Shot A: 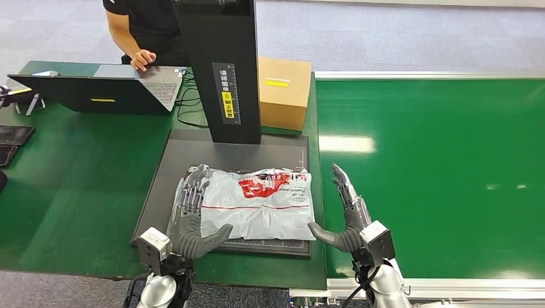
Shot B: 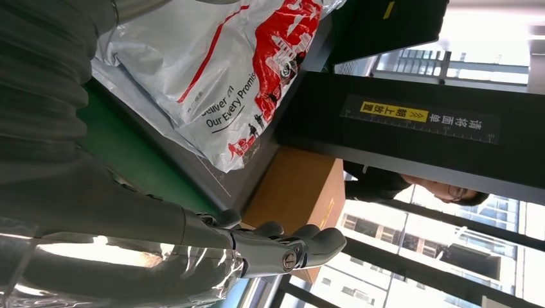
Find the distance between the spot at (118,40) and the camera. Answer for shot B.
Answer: Around 16.4 cm.
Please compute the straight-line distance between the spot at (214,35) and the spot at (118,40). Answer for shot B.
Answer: Around 5.9 cm.
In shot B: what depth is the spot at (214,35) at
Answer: Around 19.1 cm.
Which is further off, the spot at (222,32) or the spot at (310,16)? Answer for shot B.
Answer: The spot at (310,16).
